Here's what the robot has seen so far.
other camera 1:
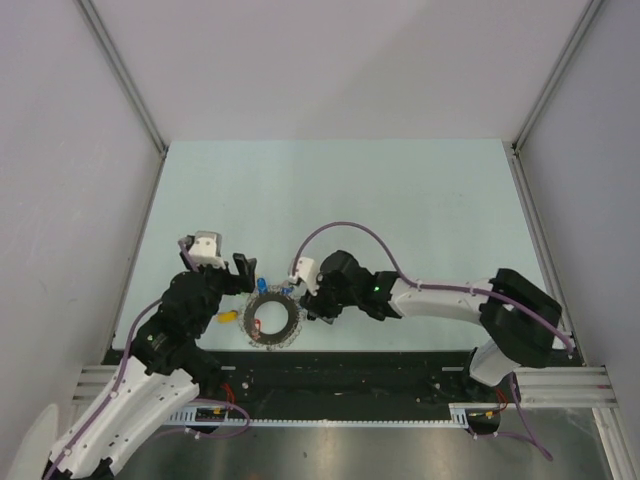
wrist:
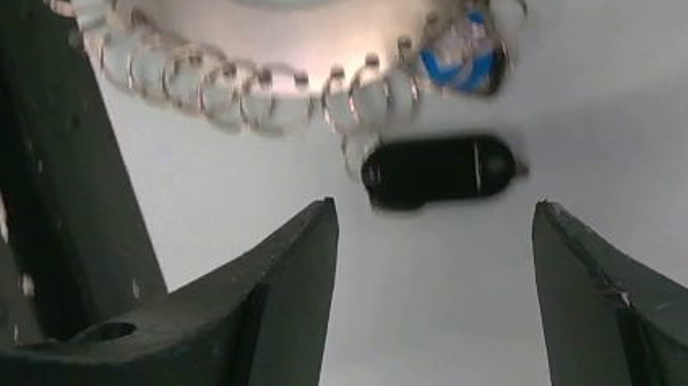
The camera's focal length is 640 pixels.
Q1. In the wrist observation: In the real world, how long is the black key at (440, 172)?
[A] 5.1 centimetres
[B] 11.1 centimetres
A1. A

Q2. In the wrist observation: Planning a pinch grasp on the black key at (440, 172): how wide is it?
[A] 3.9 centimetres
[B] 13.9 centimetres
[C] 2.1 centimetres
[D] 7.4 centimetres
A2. C

